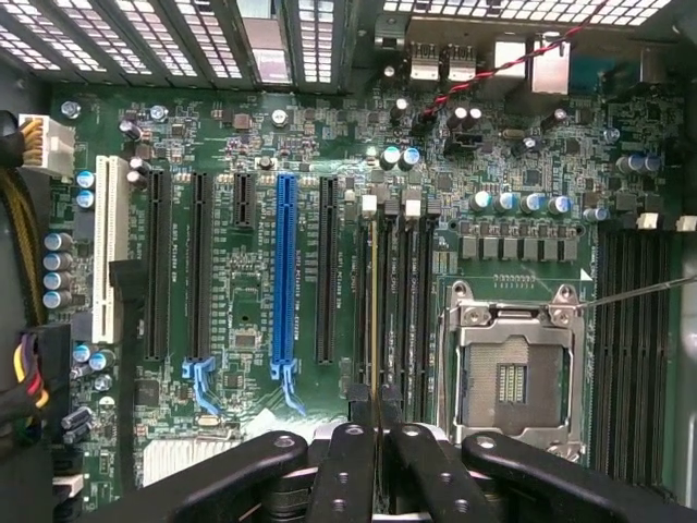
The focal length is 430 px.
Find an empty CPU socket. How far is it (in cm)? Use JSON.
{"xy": [511, 376], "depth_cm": 21.7}
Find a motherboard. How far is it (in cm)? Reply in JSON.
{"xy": [252, 131], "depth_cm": 21.1}
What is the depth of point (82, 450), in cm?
20.7
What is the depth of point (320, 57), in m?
0.17
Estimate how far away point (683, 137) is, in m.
0.22
